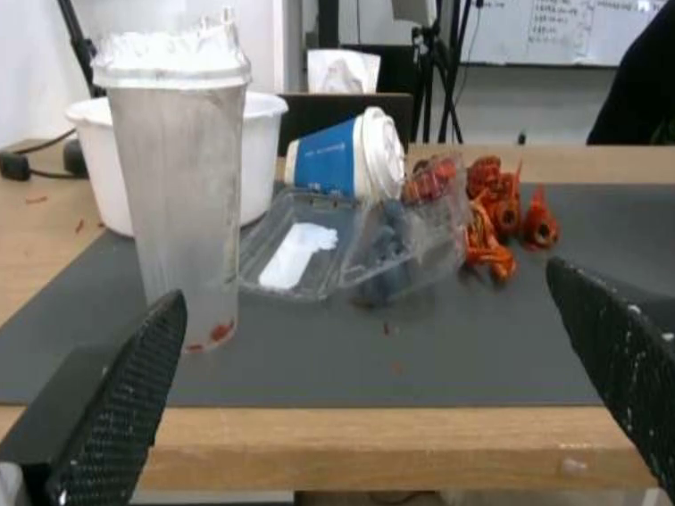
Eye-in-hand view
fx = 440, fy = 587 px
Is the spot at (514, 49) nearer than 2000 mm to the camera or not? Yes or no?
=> No
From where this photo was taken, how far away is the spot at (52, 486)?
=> Around 66 mm
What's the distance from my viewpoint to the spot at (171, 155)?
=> Around 237 mm
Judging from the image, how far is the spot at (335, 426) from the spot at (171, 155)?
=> Around 143 mm
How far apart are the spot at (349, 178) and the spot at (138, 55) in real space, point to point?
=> Around 306 mm
